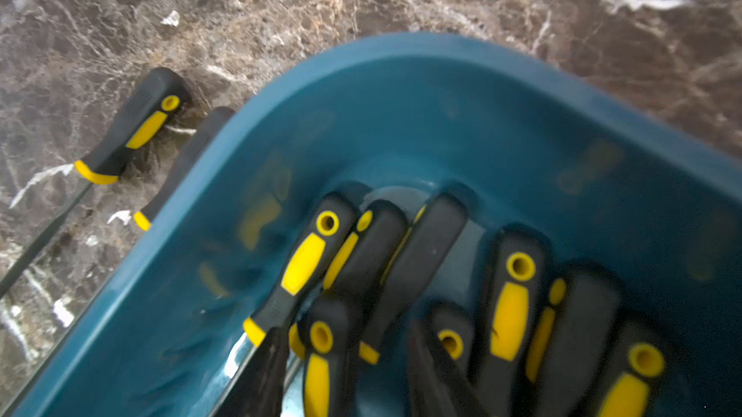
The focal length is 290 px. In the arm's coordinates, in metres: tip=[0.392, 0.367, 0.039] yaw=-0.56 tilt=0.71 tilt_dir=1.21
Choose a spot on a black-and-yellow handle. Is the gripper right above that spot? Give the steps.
Black-and-yellow handle: pixel (162, 93)
Spot straight below the gripper: (354, 346)
Error right in the image ≈ -0.088 m
Error up in the image ≈ 0.093 m
Image right, in the arm's axes = (cos(yaw), sin(yaw)) = (cos(-0.56), sin(-0.56)) = (0.847, -0.531)
Image up, in the arm's axes = (-sin(yaw), cos(yaw)) = (0.531, 0.847)
Move = error right × image right + error up × image up = -0.088 × (0.847, -0.531) + 0.093 × (0.531, 0.847) = (-0.025, 0.125) m
New position = tip + move = (0.392, 0.367) + (-0.025, 0.125) = (0.367, 0.492) m
Distance to move = √((-0.025)² + 0.125²) = 0.127 m
Lined up (within 0.02 m)? 0.127 ≥ 0.02, so no
